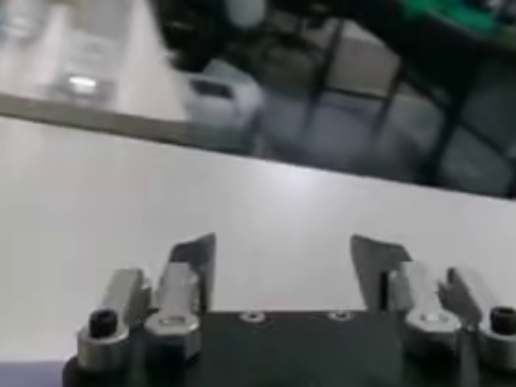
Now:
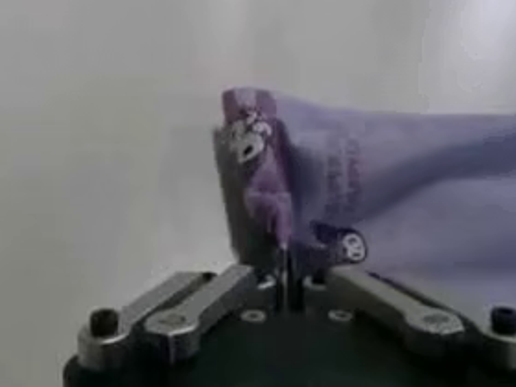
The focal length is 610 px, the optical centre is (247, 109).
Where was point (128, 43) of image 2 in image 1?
out of view
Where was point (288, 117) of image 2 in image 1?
out of view
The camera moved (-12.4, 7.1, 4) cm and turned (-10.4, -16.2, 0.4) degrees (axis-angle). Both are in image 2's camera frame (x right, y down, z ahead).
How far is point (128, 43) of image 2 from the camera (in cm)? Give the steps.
In image 1: out of view, so can't triangulate
Depth by eye: about 33.7 cm
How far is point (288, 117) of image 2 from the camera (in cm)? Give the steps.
In image 1: out of view, so can't triangulate
Depth by eye: about 27.8 cm
